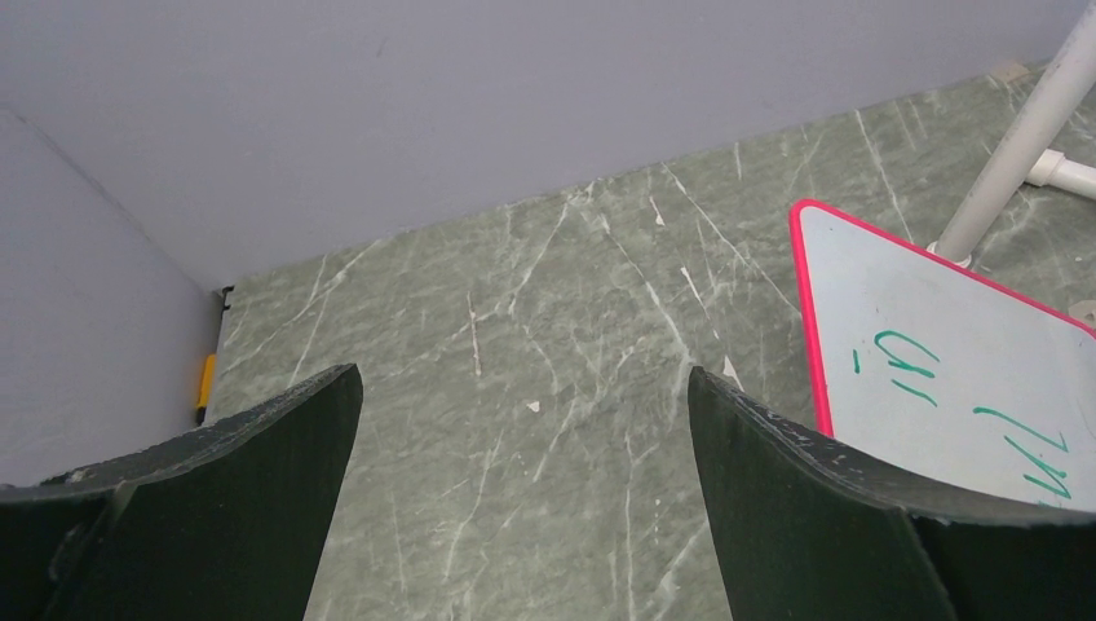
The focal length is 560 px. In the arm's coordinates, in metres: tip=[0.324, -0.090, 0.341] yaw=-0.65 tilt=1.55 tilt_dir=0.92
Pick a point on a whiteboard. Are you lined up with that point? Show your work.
Whiteboard: pixel (953, 368)
Spot straight below the gripper: (605, 613)
Gap right in the image ≈ 0.225 m
Gap up in the image ≈ 0.106 m
Image right, in the arm's axes = (cos(yaw), sin(yaw)) = (cos(-0.65), sin(-0.65)) = (0.796, -0.605)
Image up, in the arm's axes = (-sin(yaw), cos(yaw)) = (0.605, 0.796)
Move = gap right * image right + gap up * image up = 0.225 * (0.796, -0.605) + 0.106 * (0.605, 0.796) = (0.243, -0.052) m
New position = tip + move = (0.324, -0.090) + (0.243, -0.052) = (0.567, -0.142) m
Length of the move = sqrt(0.243^2 + (-0.052)^2) = 0.249 m
Lined up (within 0.02 m)? 0.249 >= 0.02, so no
